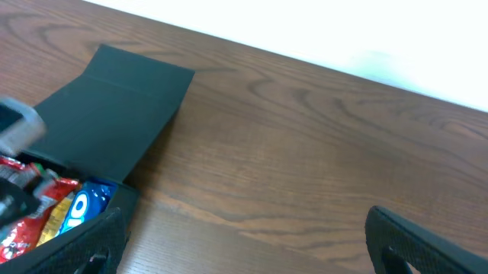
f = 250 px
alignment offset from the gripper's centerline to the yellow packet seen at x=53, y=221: 266 mm left; 182 mm down
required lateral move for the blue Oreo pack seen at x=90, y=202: left
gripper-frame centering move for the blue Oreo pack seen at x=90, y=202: 197 mm left; 139 mm down
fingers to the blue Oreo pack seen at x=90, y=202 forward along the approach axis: 179 mm
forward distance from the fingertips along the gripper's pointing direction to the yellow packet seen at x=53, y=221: 190 mm
